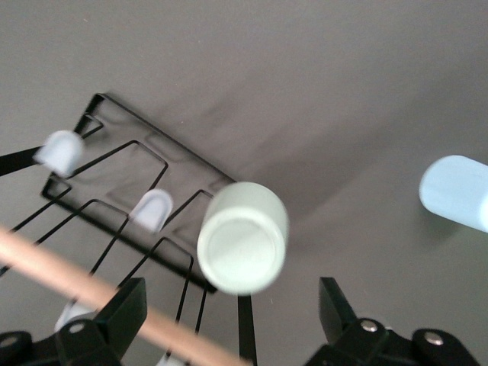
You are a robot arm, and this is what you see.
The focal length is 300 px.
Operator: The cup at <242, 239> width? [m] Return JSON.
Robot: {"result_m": 0.05}
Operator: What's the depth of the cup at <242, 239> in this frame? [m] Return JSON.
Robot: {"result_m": 0.18}
